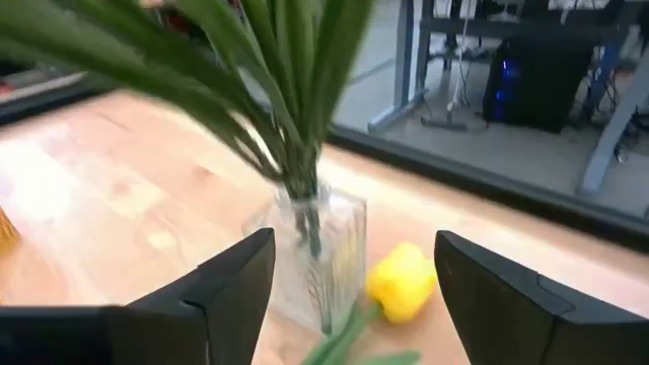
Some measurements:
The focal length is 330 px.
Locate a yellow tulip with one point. (403, 282)
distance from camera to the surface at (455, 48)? The surface at (455, 48) sits about 8.1 ft away.
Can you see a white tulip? no
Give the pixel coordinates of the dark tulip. The camera can't see the dark tulip from here.
